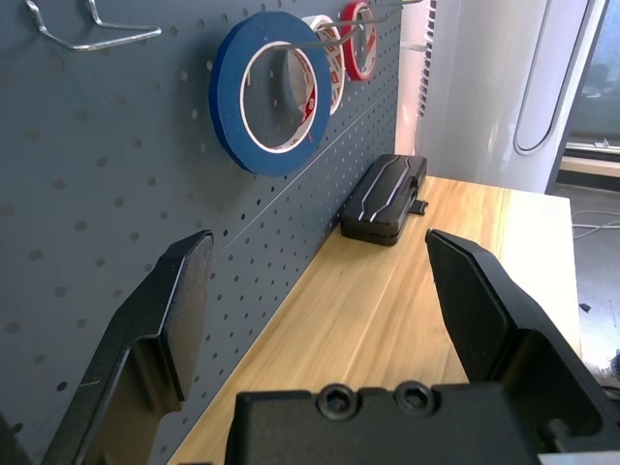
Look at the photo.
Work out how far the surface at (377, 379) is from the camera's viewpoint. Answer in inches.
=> The range from the camera to the surface at (377, 379) is 13.8 inches.
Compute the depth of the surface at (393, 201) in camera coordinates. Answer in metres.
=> Looking through the camera, the surface at (393, 201) is about 0.522 metres away.
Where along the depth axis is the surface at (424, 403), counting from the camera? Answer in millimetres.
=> From the viewpoint of this photo, the surface at (424, 403) is 64 millimetres away.
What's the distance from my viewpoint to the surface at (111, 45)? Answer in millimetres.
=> The surface at (111, 45) has a depth from the camera of 180 millimetres.
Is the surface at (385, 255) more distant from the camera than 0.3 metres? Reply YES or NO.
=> YES
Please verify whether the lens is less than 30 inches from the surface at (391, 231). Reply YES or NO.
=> YES
